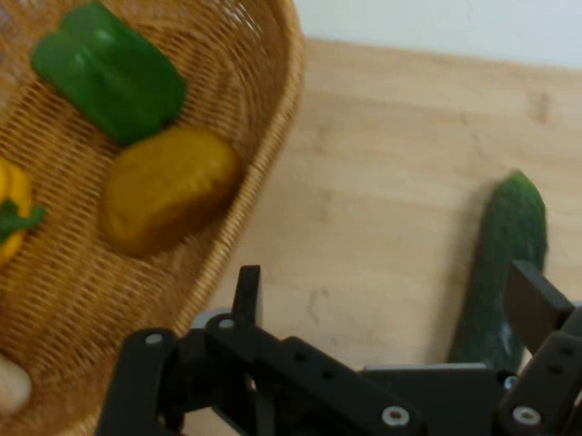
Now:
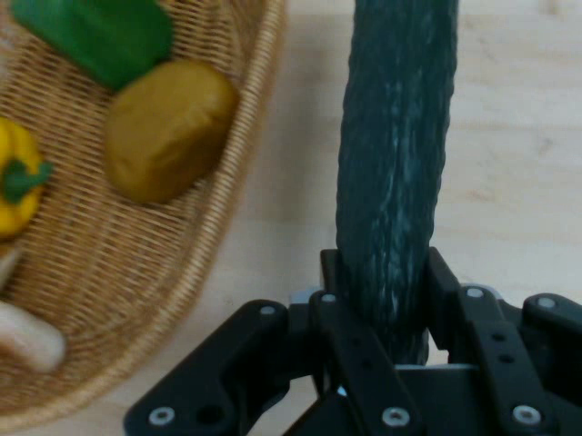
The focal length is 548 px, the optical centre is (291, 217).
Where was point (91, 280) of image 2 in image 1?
[65, 323]
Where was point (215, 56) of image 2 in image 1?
[220, 120]
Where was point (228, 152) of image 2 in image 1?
[228, 222]
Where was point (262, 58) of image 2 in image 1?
[272, 138]
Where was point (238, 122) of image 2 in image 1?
[241, 195]
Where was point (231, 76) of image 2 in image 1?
[235, 141]
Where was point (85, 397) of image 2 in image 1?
out of view
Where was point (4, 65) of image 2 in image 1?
[5, 100]
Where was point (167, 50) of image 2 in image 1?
[175, 111]
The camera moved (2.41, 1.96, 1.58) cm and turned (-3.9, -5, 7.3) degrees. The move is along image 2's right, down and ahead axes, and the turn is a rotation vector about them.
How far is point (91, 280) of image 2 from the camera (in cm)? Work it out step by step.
Match in image 1: (65, 323)
Lens distortion: small
Corrected for the turn = (65, 323) rotated by (3.9, 5, -7.3) degrees = (134, 306)
Parallax in x = 134 - 91 = 43 px
Pixels from centre = 134 - 291 = -157 px
Depth = (focal length · move right - pixels from centre · move ahead) / parallax = (548 · 2.41 - (-157) · 1.58) / 43 = (1320.68 - (-248.06)) / 43 = 1568.74 / 43 = 36.5 cm
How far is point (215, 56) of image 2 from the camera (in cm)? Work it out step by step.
Match in image 1: (220, 120)
Lens distortion: small
Corrected for the turn = (220, 120) rotated by (3.9, 5, -7.3) degrees = (253, 89)
Parallax in x = 253 - 215 = 38 px
Pixels from centre = 253 - 291 = -38 px
Depth = (focal length · move right - pixels from centre · move ahead) / parallax = (548 · 2.41 - (-38) · 1.58) / 38 = (1320.68 - (-60.04)) / 38 = 1380.72 / 38 = 36.3 cm
